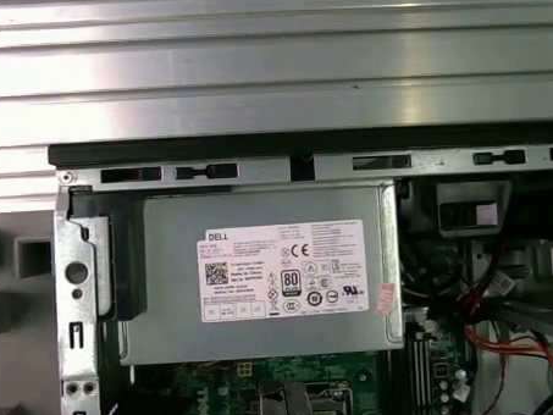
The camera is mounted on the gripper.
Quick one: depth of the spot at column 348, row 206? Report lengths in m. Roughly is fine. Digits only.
0.23
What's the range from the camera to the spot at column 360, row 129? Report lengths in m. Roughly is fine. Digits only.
0.22
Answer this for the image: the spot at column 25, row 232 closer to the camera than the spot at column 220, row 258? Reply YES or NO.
NO
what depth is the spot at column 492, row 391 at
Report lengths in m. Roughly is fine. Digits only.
0.37
